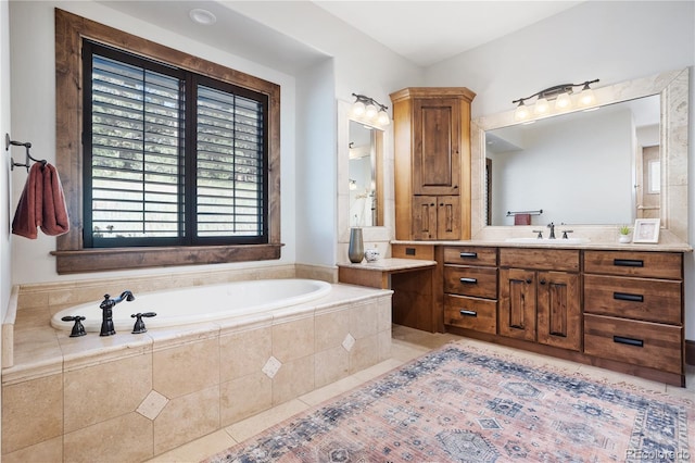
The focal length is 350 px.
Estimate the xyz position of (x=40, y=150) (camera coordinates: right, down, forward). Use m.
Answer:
(-1.91, -0.50, 2.16)

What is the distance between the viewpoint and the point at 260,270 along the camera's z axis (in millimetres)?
3199

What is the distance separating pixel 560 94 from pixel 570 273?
1.62 m

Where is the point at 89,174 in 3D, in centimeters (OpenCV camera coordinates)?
(-173, -38, 233)

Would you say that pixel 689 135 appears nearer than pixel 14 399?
No

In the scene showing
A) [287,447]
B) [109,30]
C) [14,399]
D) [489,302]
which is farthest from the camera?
[489,302]

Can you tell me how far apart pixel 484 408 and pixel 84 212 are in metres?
2.77

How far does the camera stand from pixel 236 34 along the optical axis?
8.93ft

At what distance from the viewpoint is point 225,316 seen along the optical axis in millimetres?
1846

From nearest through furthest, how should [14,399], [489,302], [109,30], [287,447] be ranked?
[14,399], [287,447], [109,30], [489,302]

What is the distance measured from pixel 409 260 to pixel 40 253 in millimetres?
2810

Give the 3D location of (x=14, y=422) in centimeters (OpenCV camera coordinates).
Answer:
(-119, 68, 124)

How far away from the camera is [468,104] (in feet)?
12.0

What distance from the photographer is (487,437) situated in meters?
1.64

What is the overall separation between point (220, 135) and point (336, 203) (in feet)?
3.78

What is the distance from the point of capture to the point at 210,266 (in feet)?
9.53

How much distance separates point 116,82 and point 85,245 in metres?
1.16

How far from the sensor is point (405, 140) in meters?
3.59

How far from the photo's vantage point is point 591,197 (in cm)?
297

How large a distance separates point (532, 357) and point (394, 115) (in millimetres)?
2605

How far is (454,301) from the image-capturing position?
3.22m

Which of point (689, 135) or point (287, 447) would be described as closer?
point (287, 447)

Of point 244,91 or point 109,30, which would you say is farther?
point 244,91
